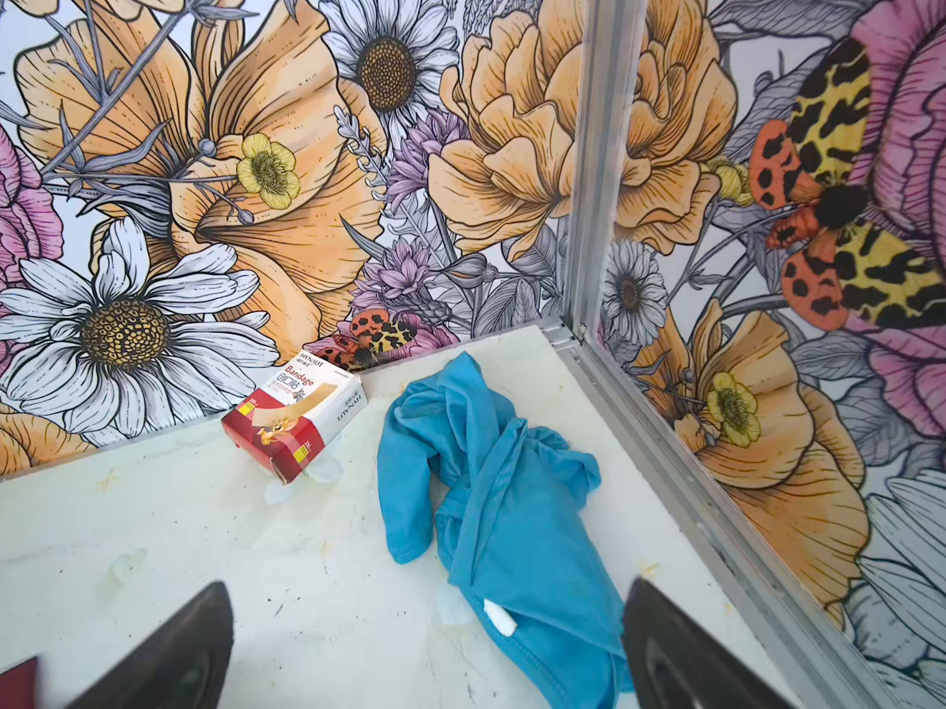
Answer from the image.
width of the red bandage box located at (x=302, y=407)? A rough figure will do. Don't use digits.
five inches
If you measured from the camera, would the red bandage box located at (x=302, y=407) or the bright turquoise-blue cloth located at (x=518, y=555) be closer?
the bright turquoise-blue cloth
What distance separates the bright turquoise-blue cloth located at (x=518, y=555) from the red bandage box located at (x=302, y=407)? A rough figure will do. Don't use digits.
eleven inches
